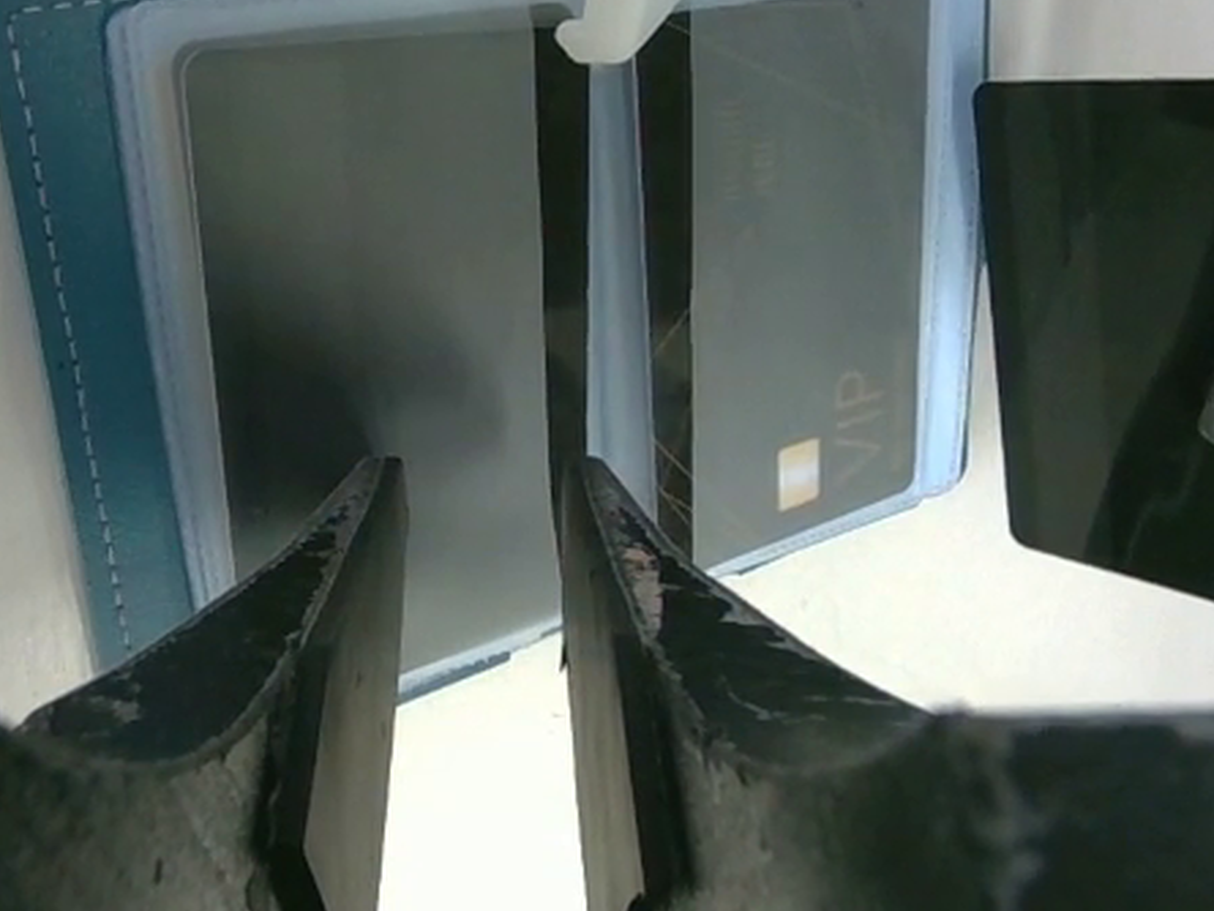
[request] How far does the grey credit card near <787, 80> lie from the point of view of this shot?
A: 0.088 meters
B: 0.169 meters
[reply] B
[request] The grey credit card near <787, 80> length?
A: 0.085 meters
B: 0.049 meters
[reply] A
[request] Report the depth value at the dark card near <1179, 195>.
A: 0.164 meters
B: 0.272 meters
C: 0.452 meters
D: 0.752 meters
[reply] A
